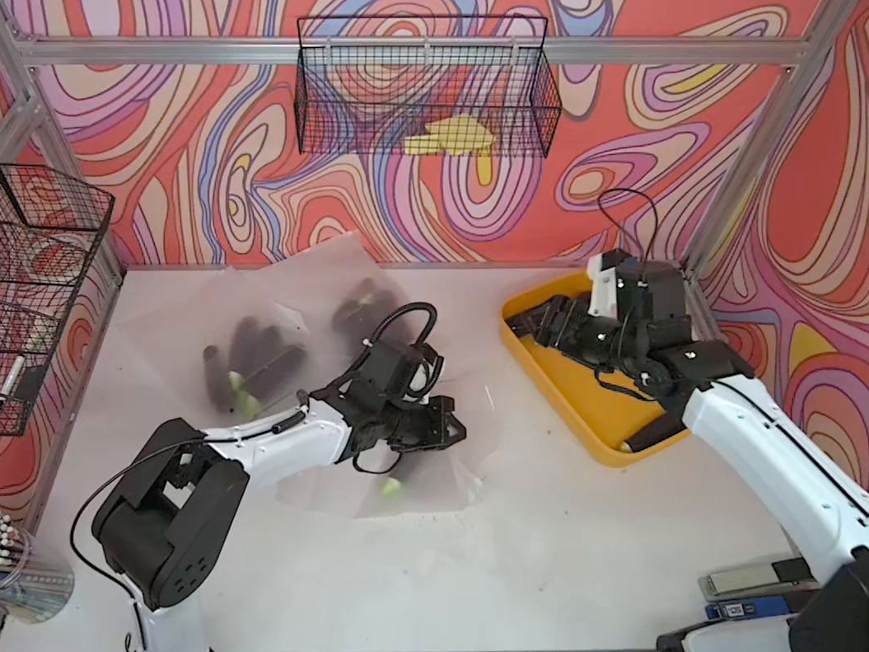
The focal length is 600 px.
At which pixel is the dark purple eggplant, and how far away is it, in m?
(216, 383), 1.019 m
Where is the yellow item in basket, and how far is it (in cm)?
(454, 135), 92.7 cm
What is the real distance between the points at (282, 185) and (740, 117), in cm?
79.9
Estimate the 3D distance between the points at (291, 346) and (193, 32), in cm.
51.6
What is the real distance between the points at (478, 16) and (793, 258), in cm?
63.3
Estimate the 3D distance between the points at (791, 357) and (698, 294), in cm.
28.7
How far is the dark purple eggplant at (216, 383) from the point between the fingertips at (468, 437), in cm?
43.4
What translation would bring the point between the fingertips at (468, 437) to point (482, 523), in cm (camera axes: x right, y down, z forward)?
2.4, 13.1, 2.2
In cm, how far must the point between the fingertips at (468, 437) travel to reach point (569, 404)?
18.4
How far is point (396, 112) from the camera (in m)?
1.016
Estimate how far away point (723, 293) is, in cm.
117.3
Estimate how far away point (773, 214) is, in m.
1.036
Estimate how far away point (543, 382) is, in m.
0.969
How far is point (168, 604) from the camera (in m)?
0.479
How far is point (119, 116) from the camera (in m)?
1.009
